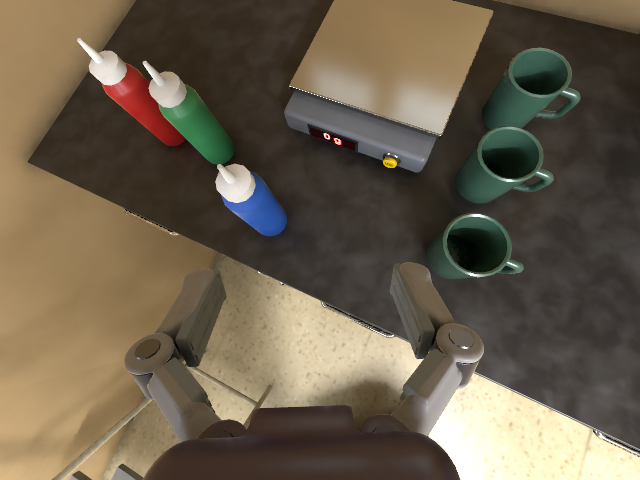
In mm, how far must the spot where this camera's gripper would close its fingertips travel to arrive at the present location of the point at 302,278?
332

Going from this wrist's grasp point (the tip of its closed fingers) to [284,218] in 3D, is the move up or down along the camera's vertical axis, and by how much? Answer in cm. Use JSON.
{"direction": "up", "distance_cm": 5.0}

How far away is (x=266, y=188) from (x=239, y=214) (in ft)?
0.153

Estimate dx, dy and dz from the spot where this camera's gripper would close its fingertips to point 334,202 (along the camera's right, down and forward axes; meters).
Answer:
(0.029, -0.079, 0.350)

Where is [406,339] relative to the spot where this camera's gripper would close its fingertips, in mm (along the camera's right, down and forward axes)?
(132, 129, 294)

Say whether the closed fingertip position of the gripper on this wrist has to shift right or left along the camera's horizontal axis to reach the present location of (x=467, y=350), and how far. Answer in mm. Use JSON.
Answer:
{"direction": "right", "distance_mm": 47}

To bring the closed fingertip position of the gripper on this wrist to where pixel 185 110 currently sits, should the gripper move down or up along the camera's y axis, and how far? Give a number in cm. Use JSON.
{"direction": "up", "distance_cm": 18.8}

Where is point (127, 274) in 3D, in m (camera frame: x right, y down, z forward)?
(-0.625, 0.112, 0.917)

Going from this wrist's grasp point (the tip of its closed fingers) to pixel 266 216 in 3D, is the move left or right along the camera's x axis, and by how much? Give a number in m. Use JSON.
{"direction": "left", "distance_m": 0.067}

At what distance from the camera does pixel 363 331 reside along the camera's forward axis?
1273mm

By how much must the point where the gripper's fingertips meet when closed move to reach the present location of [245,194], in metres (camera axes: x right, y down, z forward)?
(-0.079, -0.067, 0.198)

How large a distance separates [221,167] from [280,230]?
0.186 meters

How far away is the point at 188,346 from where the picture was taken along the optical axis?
0.288 ft

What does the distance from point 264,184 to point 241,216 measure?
5.2 centimetres

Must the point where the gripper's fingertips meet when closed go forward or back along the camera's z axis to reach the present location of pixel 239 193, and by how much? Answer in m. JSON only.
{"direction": "forward", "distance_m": 0.193}

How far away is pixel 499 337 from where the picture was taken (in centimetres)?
40.1

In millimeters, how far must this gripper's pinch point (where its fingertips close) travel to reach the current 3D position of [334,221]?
347

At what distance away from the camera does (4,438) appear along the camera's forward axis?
748 millimetres

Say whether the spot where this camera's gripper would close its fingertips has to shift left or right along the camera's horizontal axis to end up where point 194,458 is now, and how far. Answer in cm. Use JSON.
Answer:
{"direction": "left", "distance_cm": 1.7}

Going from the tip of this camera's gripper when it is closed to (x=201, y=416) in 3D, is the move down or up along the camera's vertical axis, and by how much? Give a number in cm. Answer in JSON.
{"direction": "down", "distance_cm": 2.8}
